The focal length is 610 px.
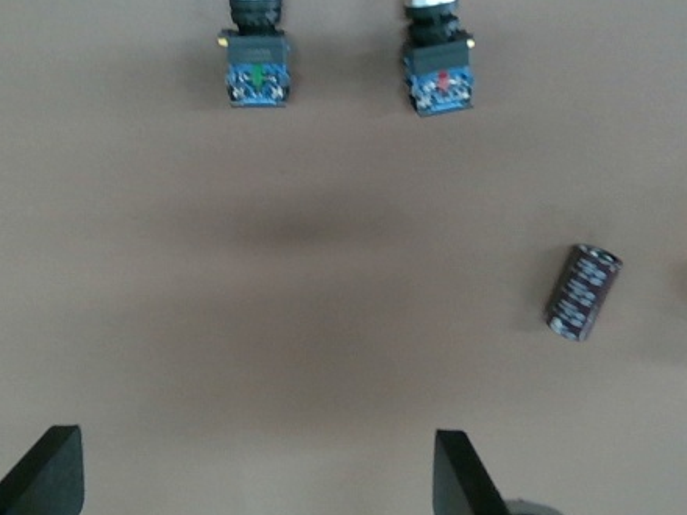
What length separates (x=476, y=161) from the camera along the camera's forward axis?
39.7 cm

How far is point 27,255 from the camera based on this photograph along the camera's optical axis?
0.397 metres

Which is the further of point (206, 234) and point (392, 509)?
point (392, 509)

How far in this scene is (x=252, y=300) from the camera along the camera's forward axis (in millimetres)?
428

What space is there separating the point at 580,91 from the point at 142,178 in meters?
0.283

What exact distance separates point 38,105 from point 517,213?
1.041ft

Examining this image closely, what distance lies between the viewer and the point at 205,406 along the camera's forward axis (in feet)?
1.522

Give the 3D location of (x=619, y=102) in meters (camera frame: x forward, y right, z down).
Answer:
(0.388, 0.174, -0.099)

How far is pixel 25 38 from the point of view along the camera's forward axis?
33.6 cm

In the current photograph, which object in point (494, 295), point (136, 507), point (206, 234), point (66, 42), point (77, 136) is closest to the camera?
point (66, 42)

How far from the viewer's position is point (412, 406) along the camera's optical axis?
0.481 m

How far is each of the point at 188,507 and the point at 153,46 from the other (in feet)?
1.225

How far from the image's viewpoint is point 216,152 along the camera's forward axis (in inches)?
14.88

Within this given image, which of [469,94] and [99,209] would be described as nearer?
[469,94]

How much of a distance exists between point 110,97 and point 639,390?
0.447 m

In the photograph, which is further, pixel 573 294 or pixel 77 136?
pixel 573 294

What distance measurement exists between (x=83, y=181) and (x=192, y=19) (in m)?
0.126

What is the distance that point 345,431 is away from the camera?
48.6cm

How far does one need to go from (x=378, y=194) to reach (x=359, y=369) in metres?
0.140

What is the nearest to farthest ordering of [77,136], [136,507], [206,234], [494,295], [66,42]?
[66,42] < [77,136] < [206,234] < [494,295] < [136,507]

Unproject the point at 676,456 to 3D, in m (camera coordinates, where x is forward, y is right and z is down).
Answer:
(0.527, 0.276, 0.165)

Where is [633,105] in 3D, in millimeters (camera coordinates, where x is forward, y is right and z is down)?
(390, 184, -97)

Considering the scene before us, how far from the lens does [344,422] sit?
0.482 metres
